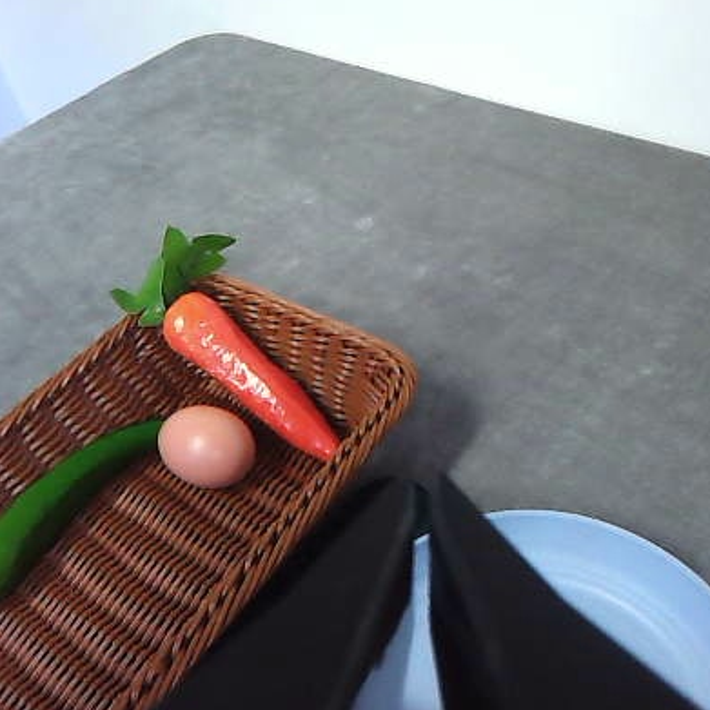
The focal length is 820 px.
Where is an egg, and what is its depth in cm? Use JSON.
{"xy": [204, 442], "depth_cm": 44.0}
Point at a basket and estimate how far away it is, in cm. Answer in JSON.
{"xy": [146, 578], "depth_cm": 42.7}
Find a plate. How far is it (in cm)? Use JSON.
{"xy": [614, 576], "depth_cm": 38.6}
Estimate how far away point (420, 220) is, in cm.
65.3
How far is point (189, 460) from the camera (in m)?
0.439
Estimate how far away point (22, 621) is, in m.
0.415
